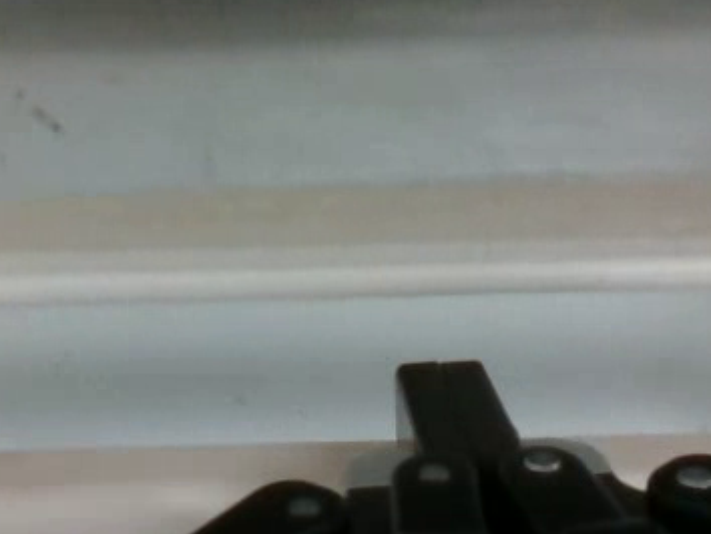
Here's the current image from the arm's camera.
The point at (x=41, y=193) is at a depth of 17.1 inches.
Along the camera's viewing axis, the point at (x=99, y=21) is 18.3 inches out.
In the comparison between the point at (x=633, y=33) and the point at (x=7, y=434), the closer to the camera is the point at (x=7, y=434).
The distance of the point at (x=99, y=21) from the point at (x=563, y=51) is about 6.9 inches.
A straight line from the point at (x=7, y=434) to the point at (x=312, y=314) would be 4.4 inches long.
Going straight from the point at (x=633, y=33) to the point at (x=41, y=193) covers 9.0 inches.
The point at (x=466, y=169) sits 17.5 inches from the camera.
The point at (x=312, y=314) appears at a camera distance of 16.5 inches.
